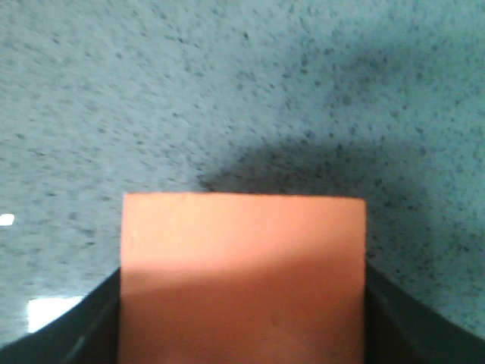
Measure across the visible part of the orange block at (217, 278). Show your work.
True size ≈ 5.7 cm
Edges: (121, 278), (364, 278)
Size in the image = 364 - 121 = 243 px
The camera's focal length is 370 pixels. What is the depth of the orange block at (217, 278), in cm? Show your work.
Depth = focal length * true size / size in the image = 370 * 5.7 / 243 = 8.7 cm
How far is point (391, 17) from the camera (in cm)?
17.5
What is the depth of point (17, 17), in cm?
18.2
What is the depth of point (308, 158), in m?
0.171
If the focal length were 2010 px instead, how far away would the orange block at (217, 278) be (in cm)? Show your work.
Depth = focal length * true size / size in the image = 2010 * 5.7 / 243 = 47.1 cm
